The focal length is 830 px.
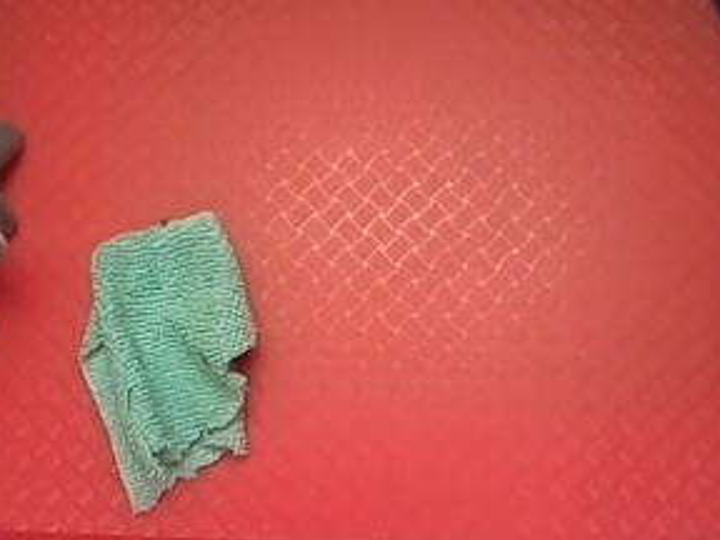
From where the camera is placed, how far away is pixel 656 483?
28.2 cm

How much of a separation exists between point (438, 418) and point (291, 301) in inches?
2.63

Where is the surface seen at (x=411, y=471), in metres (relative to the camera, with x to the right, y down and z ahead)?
(0.018, 0.070, 0.284)

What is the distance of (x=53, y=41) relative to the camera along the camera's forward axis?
0.311 m

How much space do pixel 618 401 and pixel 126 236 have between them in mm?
182

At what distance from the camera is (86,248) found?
0.982 feet

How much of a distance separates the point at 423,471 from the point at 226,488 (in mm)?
69

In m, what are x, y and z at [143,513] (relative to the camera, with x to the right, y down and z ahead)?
(-0.076, 0.085, 0.282)

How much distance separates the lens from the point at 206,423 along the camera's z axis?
0.912 ft

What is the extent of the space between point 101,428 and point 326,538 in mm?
90

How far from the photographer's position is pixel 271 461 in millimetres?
285

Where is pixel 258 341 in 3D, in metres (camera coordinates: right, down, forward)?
(-0.036, 0.025, 0.293)

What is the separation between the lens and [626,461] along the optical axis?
28.4cm

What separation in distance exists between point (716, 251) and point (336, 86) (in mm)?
150

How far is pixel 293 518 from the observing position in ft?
0.921

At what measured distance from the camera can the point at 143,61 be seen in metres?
0.310

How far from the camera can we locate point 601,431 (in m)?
0.286

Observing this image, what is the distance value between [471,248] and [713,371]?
0.096 meters
